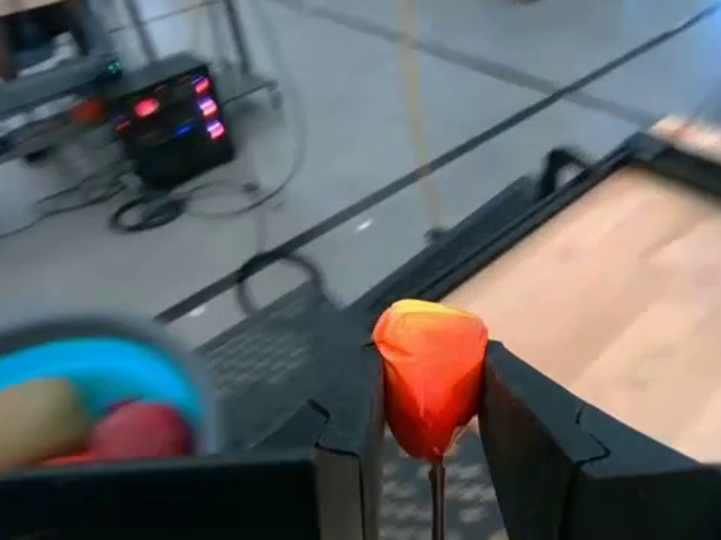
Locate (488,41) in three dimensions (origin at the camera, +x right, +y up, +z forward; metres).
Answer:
(0.910, 1.620, 3.394)

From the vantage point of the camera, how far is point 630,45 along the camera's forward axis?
10.088 ft

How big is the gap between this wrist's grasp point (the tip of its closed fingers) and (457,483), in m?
0.179

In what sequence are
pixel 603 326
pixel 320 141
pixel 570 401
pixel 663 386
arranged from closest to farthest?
1. pixel 570 401
2. pixel 663 386
3. pixel 603 326
4. pixel 320 141

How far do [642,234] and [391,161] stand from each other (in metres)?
1.900

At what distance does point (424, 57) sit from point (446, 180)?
151.9cm

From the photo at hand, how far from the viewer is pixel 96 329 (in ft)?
0.880

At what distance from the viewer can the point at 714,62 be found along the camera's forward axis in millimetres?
2769

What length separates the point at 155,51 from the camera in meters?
2.627

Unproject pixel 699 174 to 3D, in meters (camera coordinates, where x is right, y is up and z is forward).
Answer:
(0.450, 0.127, 0.619)

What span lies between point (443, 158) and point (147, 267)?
1417 mm

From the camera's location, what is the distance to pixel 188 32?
3.320m

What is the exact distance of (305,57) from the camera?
11.540 ft

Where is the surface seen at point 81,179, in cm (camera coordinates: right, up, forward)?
(-144.4, 47.2, 259.7)

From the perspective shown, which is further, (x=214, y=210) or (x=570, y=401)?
(x=214, y=210)

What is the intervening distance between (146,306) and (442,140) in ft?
5.222

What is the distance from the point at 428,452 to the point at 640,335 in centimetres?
46.3

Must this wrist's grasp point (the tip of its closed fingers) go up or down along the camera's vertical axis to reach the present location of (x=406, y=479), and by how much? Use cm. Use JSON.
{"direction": "down", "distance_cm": 9.4}

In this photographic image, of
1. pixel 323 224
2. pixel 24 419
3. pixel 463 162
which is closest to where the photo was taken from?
pixel 24 419

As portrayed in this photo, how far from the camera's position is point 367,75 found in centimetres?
318.4

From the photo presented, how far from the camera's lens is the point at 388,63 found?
3.295 metres

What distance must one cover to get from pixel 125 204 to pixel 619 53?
10.011 feet

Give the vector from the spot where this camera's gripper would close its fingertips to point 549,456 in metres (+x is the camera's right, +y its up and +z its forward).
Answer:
(0.009, -0.005, -0.045)

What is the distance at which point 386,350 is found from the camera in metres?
0.098

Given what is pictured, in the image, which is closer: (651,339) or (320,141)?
(651,339)

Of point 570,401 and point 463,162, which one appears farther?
point 463,162

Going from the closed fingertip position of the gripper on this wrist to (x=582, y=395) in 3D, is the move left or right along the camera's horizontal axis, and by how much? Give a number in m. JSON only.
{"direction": "right", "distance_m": 0.186}
